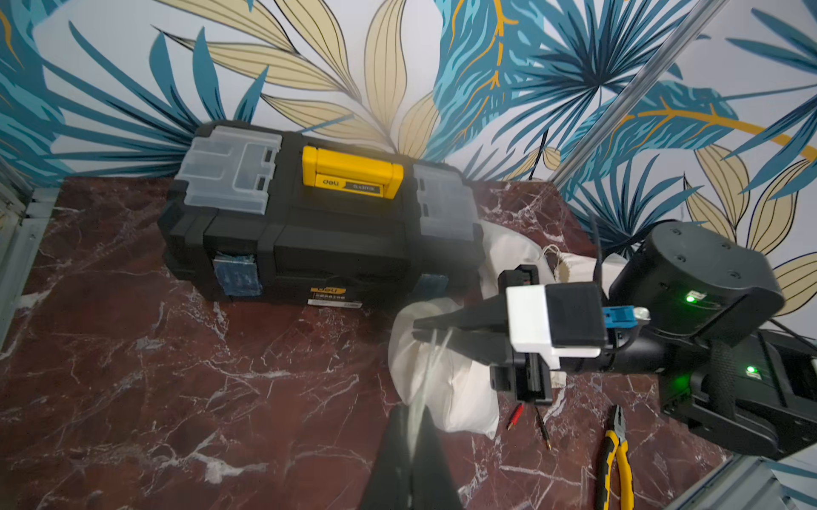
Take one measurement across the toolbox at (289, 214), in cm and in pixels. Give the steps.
Actual size ≈ 38.5 cm
Opposite edges: (164, 208), (478, 224)
Size in the image = √((478 − 164)² + (224 − 208)²) = 314 px
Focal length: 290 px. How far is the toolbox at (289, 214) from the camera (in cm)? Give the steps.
Distance = focal length × actual size / size in the image = 290 × 38.5 / 314 = 35.6 cm
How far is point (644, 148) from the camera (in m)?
0.72
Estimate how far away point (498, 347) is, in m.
0.22
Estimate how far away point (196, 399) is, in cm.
37.0
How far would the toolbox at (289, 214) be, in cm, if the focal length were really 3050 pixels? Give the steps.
Distance = focal length × actual size / size in the image = 3050 × 38.5 / 314 = 374.0 cm
